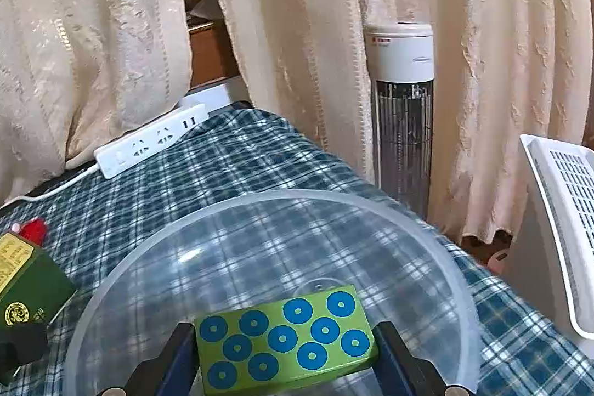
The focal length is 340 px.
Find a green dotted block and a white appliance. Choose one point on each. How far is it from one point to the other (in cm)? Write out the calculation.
Green dotted block: at (269, 348), depth ≈ 10.8 cm
White appliance: at (558, 276), depth ≈ 32.7 cm
Offset across the image ≈ 35.1 cm
Depth offset = 32.7 − 10.8 = 21.9 cm
Total distance = √(offset across the image² + depth offset²) = √(35.1² + 21.9²) = 41.4 cm
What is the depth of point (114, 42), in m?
0.343
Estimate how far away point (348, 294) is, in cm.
12.0
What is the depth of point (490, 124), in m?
0.797
